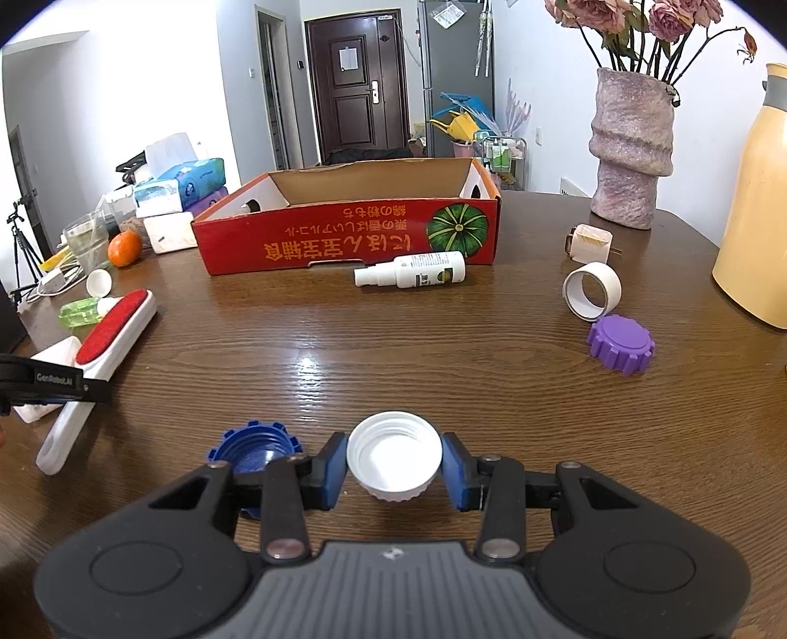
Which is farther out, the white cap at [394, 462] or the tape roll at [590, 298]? That would be the tape roll.
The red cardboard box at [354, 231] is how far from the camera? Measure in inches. Close to 13.6 in.
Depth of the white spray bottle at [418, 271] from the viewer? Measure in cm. Estimated at 31.1 cm.
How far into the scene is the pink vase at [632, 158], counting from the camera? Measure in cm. Around 37.2 cm.
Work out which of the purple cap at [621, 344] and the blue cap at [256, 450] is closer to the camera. The blue cap is closest.
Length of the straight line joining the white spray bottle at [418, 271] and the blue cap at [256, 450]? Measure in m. I'd say 0.200 m.
